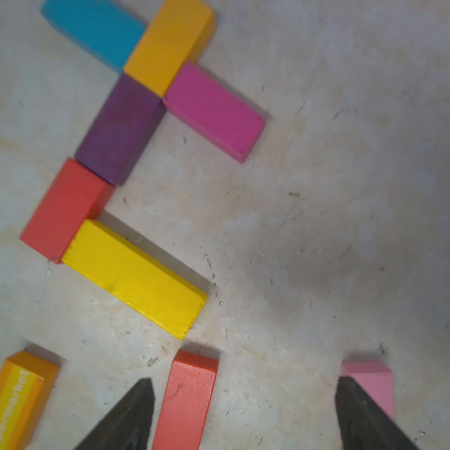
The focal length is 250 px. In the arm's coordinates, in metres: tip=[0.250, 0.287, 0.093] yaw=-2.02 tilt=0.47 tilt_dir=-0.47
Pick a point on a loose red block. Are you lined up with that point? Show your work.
Loose red block: at (188, 397)
Going straight down, the gripper lands at: (248, 314)
Error right in the image ≈ -0.038 m
Error up in the image ≈ -0.045 m
Image right, in the arm's axes = (cos(yaw), sin(yaw)) = (cos(-2.02), sin(-2.02)) = (-0.434, -0.901)
Image up, in the arm's axes = (-sin(yaw), cos(yaw)) = (0.901, -0.434)
Move = error right × image right + error up × image up = -0.038 × (-0.434, -0.901) + (-0.045) × (0.901, -0.434) = (-0.024, 0.054) m
New position = tip + move = (0.250, 0.287) + (-0.024, 0.054) = (0.226, 0.341) m
Length of the move = √((-0.024)² + 0.054²) = 0.059 m
Lined up (within 0.02 m)? 0.059 ≥ 0.02, so no
